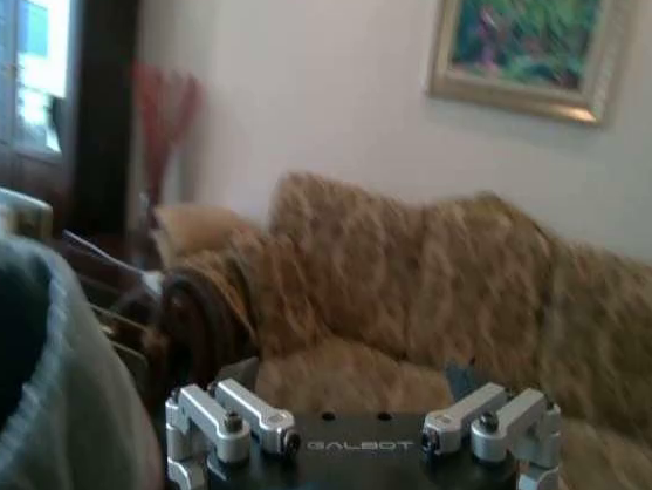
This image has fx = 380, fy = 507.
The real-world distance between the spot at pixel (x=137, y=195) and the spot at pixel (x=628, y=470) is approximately 2.71 meters.
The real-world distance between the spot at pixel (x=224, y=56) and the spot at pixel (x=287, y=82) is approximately 0.43 meters.
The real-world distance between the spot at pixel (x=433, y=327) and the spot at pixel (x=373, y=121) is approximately 0.88 meters.
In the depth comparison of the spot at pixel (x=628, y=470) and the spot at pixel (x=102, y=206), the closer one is the spot at pixel (x=628, y=470).
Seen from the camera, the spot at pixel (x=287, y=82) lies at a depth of 2.17 meters.
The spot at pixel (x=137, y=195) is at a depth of 2.53 meters.
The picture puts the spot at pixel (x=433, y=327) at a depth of 1.66 meters.
